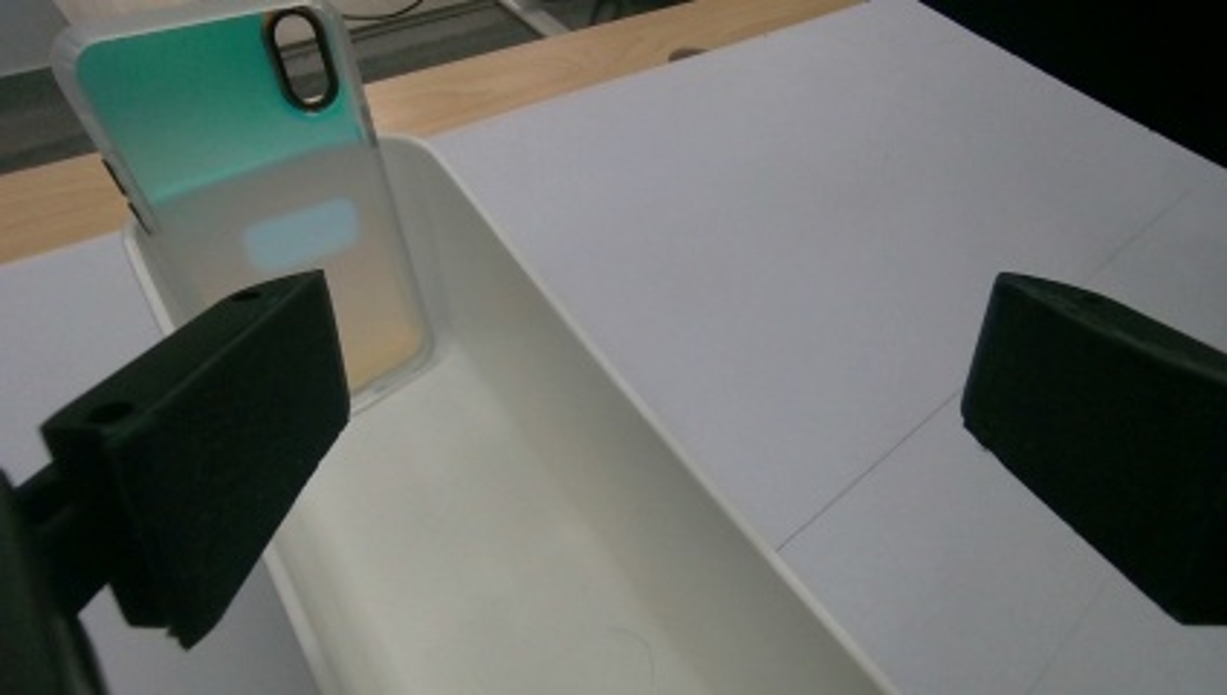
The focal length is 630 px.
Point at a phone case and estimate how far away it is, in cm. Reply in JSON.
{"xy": [256, 186], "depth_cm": 20.4}
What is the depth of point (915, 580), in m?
0.247
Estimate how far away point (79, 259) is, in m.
0.289
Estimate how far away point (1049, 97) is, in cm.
51.4
